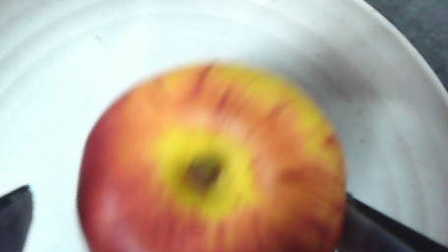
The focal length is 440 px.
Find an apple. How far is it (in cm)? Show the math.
Position in the image: (211, 201)
Endpoints: (78, 178), (345, 203)
Apparent size = sqrt((345 - 78)^2 + (203 - 178)^2) = 268 px
Actual size ≈ 6.3 cm
Distance = focal length * actual size / apparent size = 440 * 6.3 / 268 = 10.3 cm
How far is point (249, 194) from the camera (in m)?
0.097
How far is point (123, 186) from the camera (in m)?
0.098
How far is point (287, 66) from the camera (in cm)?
16.8
